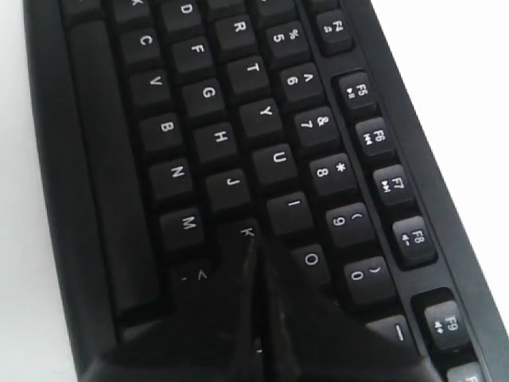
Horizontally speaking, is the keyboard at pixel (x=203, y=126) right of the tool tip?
no
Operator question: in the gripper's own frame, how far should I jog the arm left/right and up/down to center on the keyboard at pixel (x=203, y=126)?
2.0 cm to the left, 3.8 cm up
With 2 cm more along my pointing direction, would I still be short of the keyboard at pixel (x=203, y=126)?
yes
